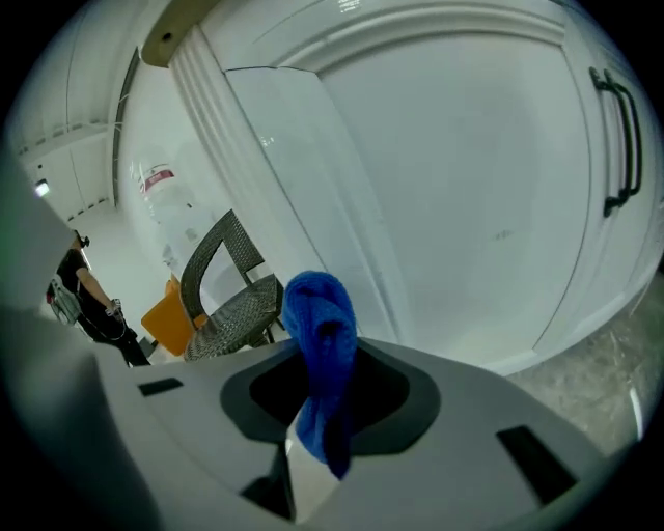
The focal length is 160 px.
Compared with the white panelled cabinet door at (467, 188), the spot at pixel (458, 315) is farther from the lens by 6 centimetres.
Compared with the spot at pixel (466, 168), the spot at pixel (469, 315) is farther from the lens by 6 centimetres.
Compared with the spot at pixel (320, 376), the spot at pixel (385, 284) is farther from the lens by 5 centimetres.
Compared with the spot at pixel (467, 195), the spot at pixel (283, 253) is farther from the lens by 6 centimetres.
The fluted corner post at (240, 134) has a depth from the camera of 8 centimetres.
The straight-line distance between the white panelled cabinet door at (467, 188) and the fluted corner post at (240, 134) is 15 centimetres.
